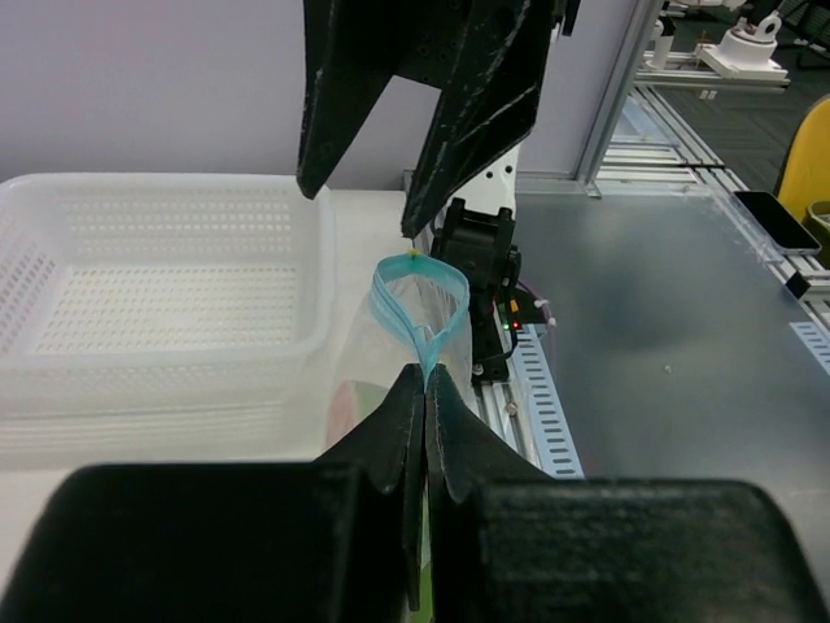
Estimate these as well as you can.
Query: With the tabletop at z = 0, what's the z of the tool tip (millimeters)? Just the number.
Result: 316
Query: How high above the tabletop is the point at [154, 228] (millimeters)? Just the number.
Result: 45
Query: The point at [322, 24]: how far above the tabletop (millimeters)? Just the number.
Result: 370
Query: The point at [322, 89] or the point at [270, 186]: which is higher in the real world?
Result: point at [322, 89]
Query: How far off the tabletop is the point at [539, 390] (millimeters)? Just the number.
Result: 0
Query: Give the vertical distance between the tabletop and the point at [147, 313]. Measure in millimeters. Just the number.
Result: 0
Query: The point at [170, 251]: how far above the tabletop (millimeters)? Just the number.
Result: 16
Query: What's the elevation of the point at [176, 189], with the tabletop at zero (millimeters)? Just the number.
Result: 94
